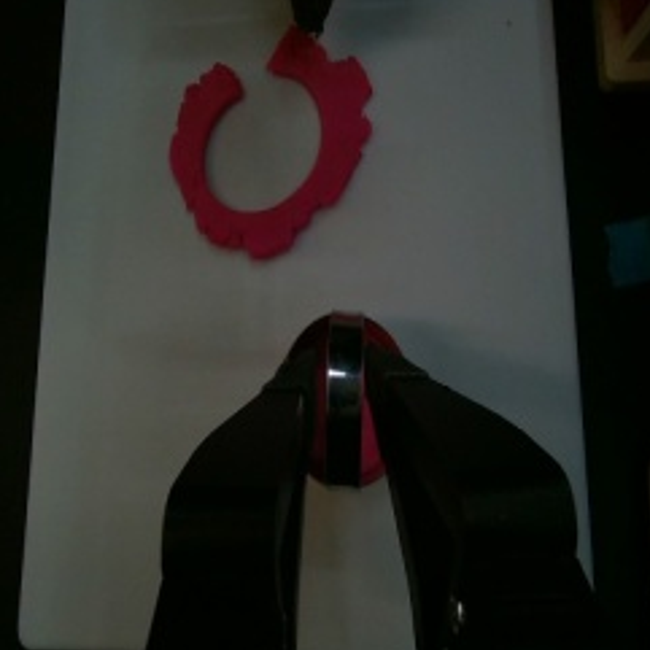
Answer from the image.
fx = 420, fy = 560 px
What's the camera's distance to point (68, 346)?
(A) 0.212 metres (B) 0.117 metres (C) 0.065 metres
A
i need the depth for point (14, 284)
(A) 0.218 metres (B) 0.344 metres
A
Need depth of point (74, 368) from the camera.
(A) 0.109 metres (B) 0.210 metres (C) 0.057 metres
B
